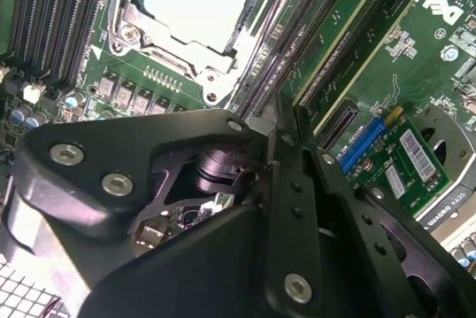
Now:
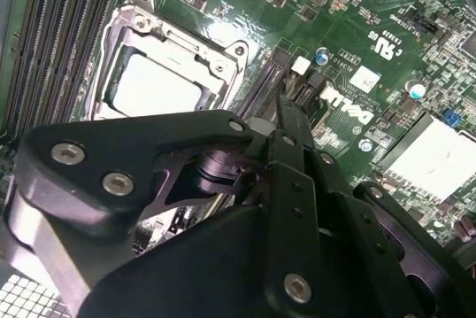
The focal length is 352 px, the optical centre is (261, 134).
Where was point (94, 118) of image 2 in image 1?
[119, 28]
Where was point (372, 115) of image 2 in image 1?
[460, 12]
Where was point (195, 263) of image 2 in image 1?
on the gripper
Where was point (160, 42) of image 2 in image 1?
out of view
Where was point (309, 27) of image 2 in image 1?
out of view
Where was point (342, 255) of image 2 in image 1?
on the gripper
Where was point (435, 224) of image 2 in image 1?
out of view
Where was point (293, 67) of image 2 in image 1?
out of view
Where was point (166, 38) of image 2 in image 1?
out of view
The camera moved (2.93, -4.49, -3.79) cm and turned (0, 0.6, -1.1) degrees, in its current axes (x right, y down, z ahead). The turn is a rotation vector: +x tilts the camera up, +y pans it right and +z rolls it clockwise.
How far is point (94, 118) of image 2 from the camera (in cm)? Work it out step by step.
Same point in image 1: (119, 28)
Lens distortion: small
With the camera's turn undone = (119, 28) rotated by (0, -0.6, 1.1) degrees = (117, 25)
Parallax in y = 25 - 118 = -93 px
Pixels from centre = 25 - 134 = -109 px
Depth = (focal length · move down - pixels from centre · move ahead) / parallax = (352 · (-4.49) - (-109) · (-3.79)) / (-93) = (-1580.48 - 413.11) / (-93) = -1993.59 / (-93) = 21.4 cm
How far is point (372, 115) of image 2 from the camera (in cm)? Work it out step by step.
Same point in image 1: (460, 12)
Lens distortion: small
With the camera's turn undone = (460, 12) rotated by (0, -0.6, 1.1) degrees = (457, 17)
Parallax in y = 17 - 115 = -98 px
Pixels from centre = 17 - 134 = -117 px
Depth = (focal length · move down - pixels from centre · move ahead) / parallax = (352 · (-4.49) - (-117) · (-3.79)) / (-98) = (-1580.48 - 443.43) / (-98) = -2023.91 / (-98) = 20.7 cm
